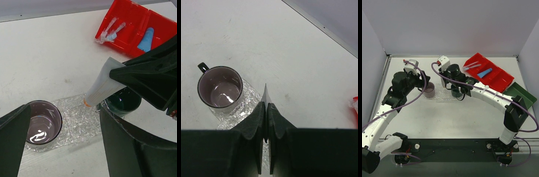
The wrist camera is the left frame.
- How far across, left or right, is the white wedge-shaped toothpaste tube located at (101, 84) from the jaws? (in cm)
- 5.1 cm right.
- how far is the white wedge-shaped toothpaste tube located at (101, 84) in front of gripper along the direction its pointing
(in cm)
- About 8.6 cm.
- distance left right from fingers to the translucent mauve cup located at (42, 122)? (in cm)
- 6.5 cm left.
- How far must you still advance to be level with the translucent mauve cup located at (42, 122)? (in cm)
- About 10.9 cm.
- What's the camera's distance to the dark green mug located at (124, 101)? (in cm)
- About 44.9 cm.
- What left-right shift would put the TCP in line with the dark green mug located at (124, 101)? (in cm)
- 15.0 cm right.
